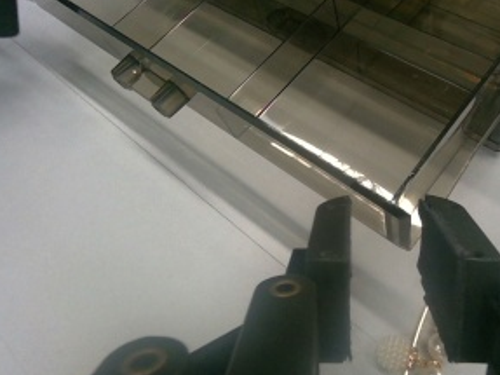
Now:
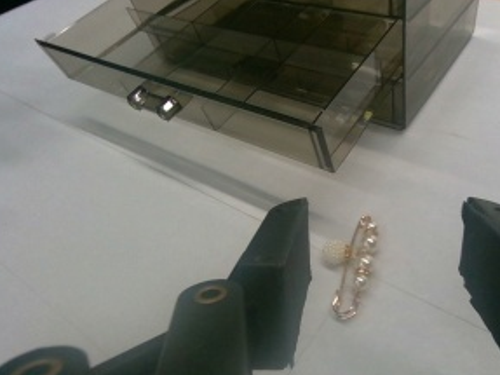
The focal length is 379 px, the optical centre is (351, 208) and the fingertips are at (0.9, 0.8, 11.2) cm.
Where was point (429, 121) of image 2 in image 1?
out of view
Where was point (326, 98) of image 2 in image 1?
[393, 83]
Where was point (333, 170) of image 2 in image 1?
[409, 248]
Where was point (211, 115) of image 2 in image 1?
[228, 121]
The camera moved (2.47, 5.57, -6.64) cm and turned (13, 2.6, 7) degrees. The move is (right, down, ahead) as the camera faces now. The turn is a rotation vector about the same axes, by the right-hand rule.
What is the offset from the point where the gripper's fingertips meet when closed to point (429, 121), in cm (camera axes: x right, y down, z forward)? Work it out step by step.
Same point in image 1: out of view, so can't triangulate
Estimated depth ≈ 24.5 cm
Right of the camera = (x - centre x) * depth / focal length = (429 - 351) * 24.5 / 379 = 5.0 cm
Down from the camera = (y - centre y) * depth / focal length = (121 - 208) * 24.5 / 379 = -5.6 cm
Offset = (right, down, depth) - fingertips = (5.0, -5.6, 24.5) - (0.9, 0.8, 11.2) = (4.1, -6.4, 13.3) cm
Would the fingertips close on that exact spot? no
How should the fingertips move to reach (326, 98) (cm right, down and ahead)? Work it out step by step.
Same point in image 1: (393, 83)
Lens distortion: small
Corrected for the turn = (393, 83) rotated by (-13, -2.6, -7) degrees = (364, 170)
Shift in y = 170 - 98 = 72 px
Pixels from centre = 170 - 208 = -38 px
Depth = (focal length * move down - pixels from centre * move ahead) / shift = (379 * 5.57 - (-38) * (-6.64)) / 72 = (2111.03 - 252.32) / 72 = 1858.71 / 72 = 25.8 cm
Right of the camera = (x - centre x) * depth / focal length = (326 - 351) * 25.8 / 379 = -1.7 cm
Down from the camera = (y - centre y) * depth / focal length = (98 - 208) * 25.8 / 379 = -7.5 cm
Offset = (right, down, depth) - fingertips = (-1.7, -7.5, 25.8) - (0.9, 0.8, 11.2) = (-2.6, -8.3, 14.6) cm
Would the fingertips close on that exact spot? no
